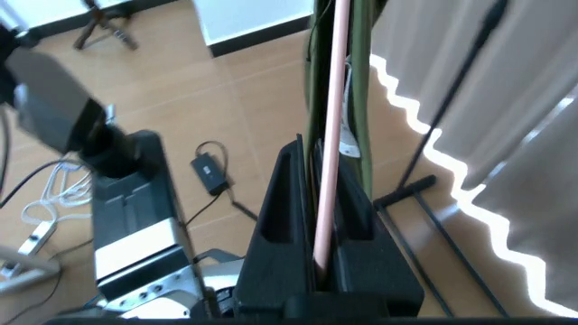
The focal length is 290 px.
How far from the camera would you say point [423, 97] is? From the viewpoint of this photo, point [423, 97] is 1.24 m away.
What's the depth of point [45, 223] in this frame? The range from the camera to point [45, 223] is 1.33 m.
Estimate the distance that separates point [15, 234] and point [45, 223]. The actual distance between point [15, 234] and point [45, 223] is close to 0.16 m.
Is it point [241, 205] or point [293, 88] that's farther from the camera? Between point [241, 205] and point [293, 88], the object deeper in the scene is point [293, 88].
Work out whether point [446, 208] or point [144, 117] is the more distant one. In this photo, of point [446, 208] and point [144, 117], the more distant one is point [144, 117].
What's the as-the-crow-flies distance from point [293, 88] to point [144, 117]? The distance separating point [293, 88] and point [144, 117] is roughly 0.87 m.
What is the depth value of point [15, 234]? Point [15, 234] sits 1.34 m from the camera.
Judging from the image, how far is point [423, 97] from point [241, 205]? Measured point to point, point [423, 97] and point [241, 205] are 0.90 m apart.
